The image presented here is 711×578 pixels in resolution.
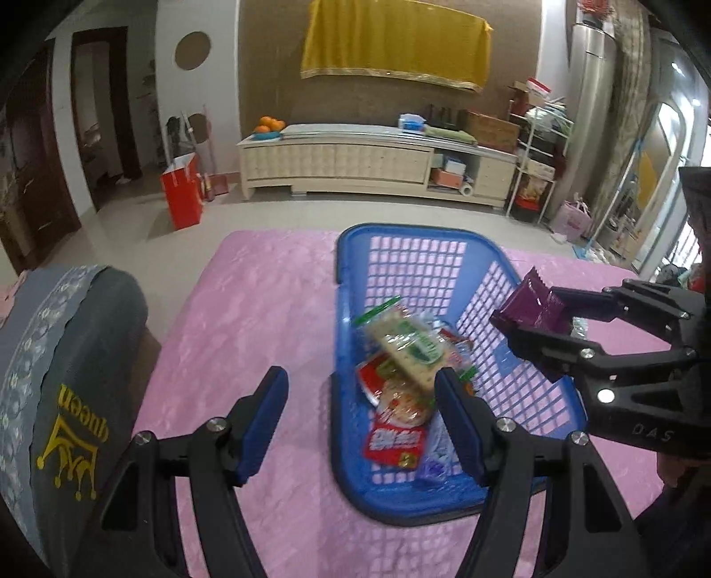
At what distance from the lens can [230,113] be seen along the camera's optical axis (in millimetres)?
1373

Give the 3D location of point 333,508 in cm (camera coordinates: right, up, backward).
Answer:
(-2.3, -18.6, -18.8)

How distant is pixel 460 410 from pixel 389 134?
1559mm

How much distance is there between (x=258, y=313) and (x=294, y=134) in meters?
1.325

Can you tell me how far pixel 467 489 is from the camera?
0.110 metres

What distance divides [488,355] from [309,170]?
147.7 cm

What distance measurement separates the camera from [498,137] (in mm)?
1313

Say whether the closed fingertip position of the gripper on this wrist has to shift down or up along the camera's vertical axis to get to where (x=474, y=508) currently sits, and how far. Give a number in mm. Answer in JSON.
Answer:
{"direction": "down", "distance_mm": 73}

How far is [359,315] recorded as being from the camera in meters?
0.328

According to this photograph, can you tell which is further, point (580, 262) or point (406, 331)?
point (580, 262)

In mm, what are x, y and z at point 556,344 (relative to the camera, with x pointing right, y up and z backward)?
(95, -22, -105)

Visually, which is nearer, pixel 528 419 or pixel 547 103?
pixel 528 419

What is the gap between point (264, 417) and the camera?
0.084 meters

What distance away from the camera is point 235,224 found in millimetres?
1318

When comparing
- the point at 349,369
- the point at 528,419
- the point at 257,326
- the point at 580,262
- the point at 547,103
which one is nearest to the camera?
the point at 349,369

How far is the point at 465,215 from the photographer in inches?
60.29

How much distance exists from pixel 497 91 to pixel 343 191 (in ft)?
4.386

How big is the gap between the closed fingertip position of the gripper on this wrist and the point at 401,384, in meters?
0.156

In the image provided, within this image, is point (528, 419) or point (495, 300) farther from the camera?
point (495, 300)

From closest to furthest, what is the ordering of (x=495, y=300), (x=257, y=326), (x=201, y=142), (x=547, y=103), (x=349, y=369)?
(x=349, y=369)
(x=495, y=300)
(x=257, y=326)
(x=547, y=103)
(x=201, y=142)

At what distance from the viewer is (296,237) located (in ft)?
1.563

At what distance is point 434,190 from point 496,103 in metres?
0.867

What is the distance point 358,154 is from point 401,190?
34.1 centimetres

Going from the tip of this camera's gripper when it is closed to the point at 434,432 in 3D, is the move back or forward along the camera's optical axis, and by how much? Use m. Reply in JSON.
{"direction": "forward", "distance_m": 0.103}

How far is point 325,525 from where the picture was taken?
17.6 centimetres

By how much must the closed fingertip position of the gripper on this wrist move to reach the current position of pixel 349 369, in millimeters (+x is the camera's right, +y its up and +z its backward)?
(-6, -8, -33)

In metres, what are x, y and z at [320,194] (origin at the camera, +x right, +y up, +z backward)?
(-0.242, 0.646, -1.581)
